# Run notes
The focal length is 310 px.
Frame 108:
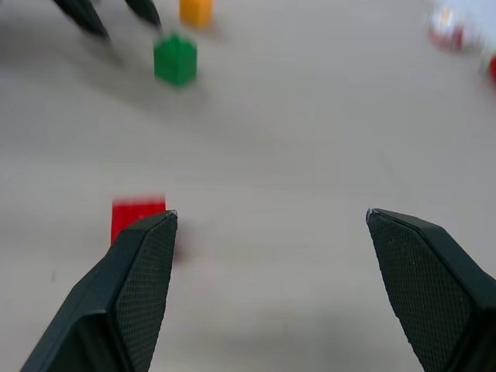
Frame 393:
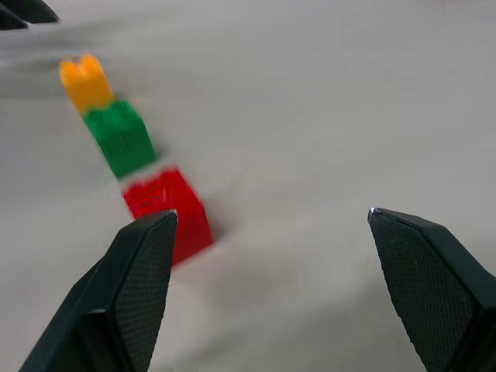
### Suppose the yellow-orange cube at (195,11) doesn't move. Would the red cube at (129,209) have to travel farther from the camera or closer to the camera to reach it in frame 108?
Farther

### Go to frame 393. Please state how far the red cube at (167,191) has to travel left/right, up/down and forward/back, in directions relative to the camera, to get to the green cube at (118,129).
Left 1.5 inches, up 1.4 inches, forward 1.6 inches

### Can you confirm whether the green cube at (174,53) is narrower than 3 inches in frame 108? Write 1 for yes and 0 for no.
1

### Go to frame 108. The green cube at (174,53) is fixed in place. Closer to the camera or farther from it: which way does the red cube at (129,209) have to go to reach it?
Farther

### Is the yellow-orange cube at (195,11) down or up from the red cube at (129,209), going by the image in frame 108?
Up

